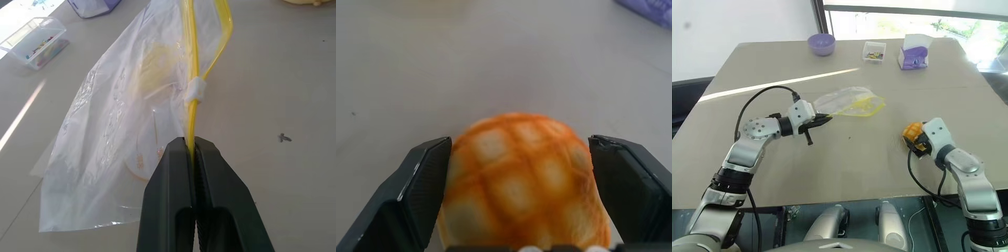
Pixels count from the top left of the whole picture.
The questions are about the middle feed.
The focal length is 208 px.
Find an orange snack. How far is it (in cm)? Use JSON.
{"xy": [520, 178], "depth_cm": 7.9}
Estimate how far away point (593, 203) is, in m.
0.086
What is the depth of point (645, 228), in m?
0.062
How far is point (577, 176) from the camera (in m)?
0.086
